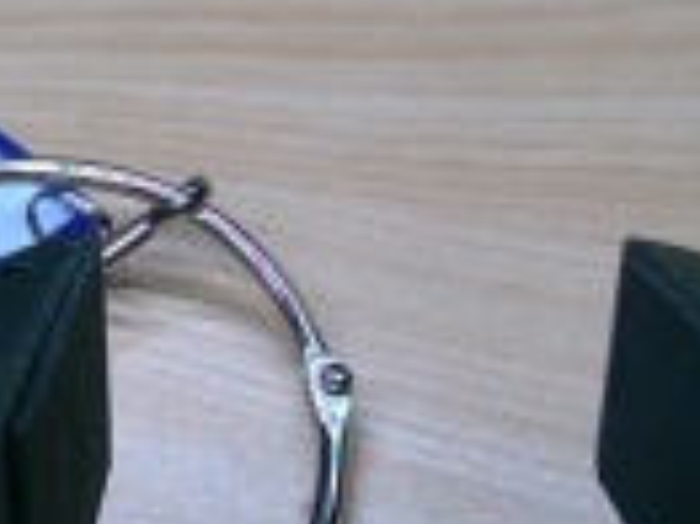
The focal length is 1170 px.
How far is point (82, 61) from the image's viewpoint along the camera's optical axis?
0.21 meters

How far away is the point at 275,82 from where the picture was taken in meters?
0.20

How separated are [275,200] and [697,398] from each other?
0.10 metres

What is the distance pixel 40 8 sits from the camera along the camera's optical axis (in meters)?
0.23

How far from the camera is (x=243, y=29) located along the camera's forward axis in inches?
8.46

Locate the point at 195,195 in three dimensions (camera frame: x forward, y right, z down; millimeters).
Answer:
(167, -23, -10)

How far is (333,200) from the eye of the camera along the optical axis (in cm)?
18.3

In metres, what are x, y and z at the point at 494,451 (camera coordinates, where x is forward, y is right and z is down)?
(0.150, 0.018, 0.024)

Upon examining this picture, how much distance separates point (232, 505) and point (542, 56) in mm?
96

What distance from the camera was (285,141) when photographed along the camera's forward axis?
0.19 m

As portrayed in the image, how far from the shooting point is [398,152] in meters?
0.19

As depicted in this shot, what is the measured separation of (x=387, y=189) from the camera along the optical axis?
7.22 inches

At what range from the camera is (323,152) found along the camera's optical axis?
0.625ft

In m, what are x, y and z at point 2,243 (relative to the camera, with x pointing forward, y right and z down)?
(0.179, -0.055, -0.003)
